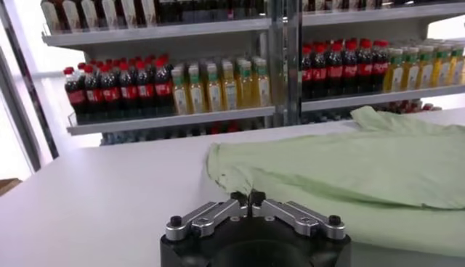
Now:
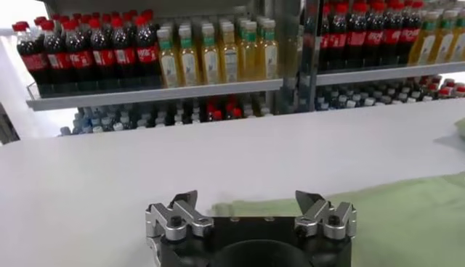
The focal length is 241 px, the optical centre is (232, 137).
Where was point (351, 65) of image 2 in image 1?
[333, 93]
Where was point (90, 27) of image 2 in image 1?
[119, 69]
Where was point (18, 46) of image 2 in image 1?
[65, 85]
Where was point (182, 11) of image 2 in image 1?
[191, 54]
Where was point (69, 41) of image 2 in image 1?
[103, 80]
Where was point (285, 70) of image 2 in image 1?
[278, 99]
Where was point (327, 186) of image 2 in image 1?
[280, 167]
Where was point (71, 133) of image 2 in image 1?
hidden
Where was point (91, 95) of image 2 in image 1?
[117, 122]
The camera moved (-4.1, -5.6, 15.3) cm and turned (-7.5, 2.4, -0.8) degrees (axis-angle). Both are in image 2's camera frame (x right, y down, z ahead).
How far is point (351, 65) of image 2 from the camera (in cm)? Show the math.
In image 1: (333, 93)
Lens distortion: small
With the camera's turn undone = (333, 93) rotated by (7.5, -2.4, 0.8) degrees = (325, 62)
Disparity in x = 325 − 351 = -26 px
Pixels from centre = 325 − 232 = 93 px
Depth = (focal length × move right − pixels from centre × move ahead) ÷ disparity = (241 × (-4.1) − 93 × 15.3) ÷ (-26) = (-988.1 − 1422.9) ÷ (-26) = -2411 ÷ (-26) = 92.7 cm
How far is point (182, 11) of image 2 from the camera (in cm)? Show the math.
In image 1: (191, 54)
Lens distortion: small
With the camera's turn undone = (191, 54) rotated by (7.5, -2.4, 0.8) degrees = (179, 15)
Disparity in y = 15 − 11 = 4 px, too small to triangulate
Depth ≈ 105.1 cm
